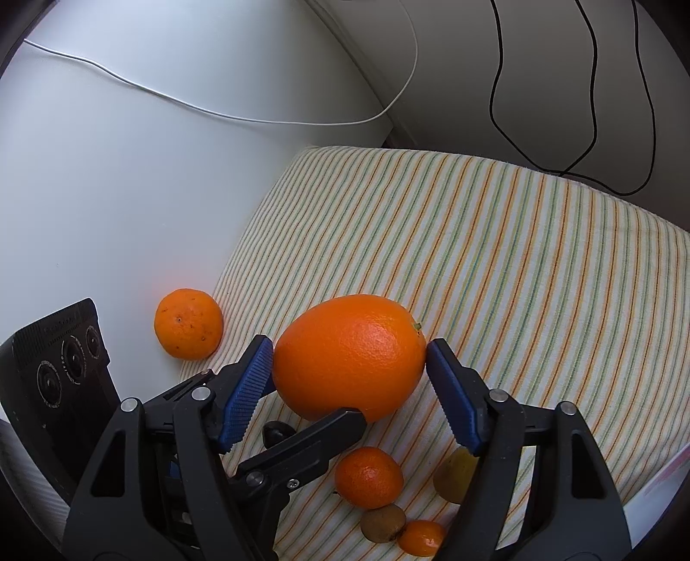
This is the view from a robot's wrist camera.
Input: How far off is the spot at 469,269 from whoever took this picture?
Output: 14.1 cm
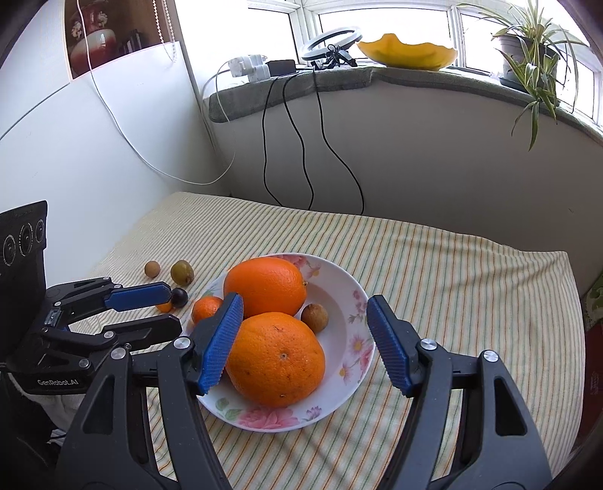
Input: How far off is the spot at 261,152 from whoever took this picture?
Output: 51.2 cm
